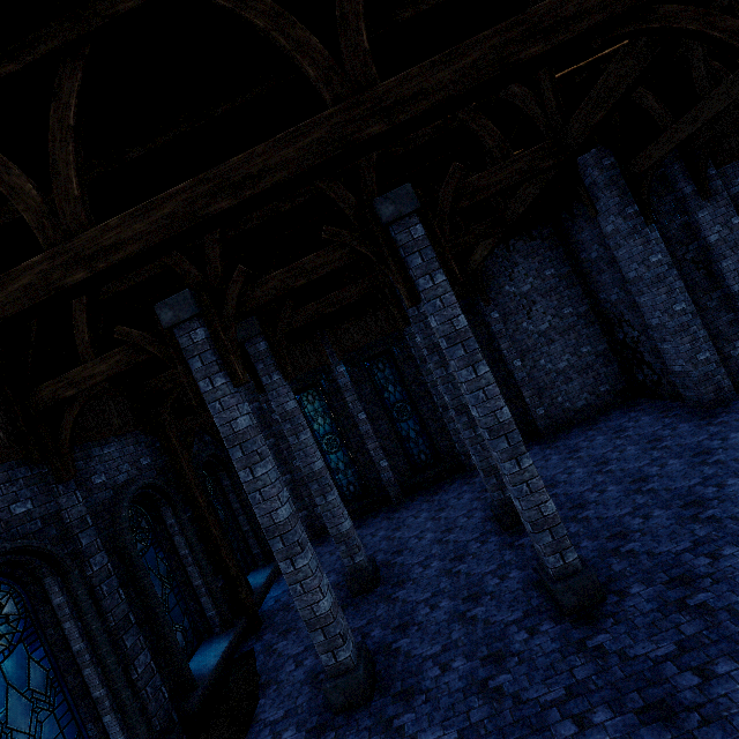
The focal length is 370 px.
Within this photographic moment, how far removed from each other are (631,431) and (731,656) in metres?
7.76

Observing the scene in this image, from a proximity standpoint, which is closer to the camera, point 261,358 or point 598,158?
point 261,358

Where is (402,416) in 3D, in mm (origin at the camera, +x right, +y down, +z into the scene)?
(1269, 1804, 14250)

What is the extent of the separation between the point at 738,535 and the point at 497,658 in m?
4.28

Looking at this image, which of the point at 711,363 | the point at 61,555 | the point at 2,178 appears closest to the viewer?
the point at 2,178

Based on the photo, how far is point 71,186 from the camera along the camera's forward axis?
11.4ft

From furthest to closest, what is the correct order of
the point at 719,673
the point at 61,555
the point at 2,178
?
the point at 61,555
the point at 719,673
the point at 2,178

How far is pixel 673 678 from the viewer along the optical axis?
14.2ft

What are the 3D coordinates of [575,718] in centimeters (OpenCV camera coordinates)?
(244, 414, 438)

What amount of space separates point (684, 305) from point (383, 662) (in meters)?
11.4

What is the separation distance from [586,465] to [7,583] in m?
12.4

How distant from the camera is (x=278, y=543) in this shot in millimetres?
6047

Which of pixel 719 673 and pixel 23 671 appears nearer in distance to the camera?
pixel 719 673

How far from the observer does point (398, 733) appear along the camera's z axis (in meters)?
5.17

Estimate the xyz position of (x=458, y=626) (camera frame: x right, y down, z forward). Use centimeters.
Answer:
(160, 459, 660)

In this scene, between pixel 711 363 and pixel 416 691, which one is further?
pixel 711 363

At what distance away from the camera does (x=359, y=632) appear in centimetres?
766

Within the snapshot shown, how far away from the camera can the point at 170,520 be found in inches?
347

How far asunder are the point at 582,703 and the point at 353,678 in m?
3.27

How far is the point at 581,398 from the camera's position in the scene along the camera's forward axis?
44.2 feet

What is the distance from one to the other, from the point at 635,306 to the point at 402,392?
317 inches

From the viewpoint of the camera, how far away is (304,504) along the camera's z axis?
14.0 meters

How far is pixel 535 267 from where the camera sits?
13.6 meters
